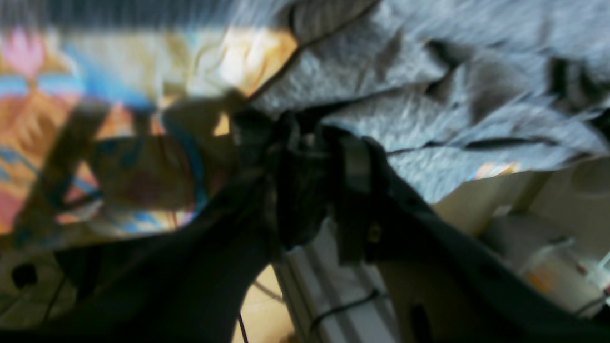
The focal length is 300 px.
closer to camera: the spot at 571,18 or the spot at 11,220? the spot at 11,220
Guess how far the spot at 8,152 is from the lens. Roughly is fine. approximately 4 inches
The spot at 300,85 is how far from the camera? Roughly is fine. approximately 5 inches
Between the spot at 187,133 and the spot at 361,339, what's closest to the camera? the spot at 187,133
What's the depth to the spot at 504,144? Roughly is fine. approximately 7 inches
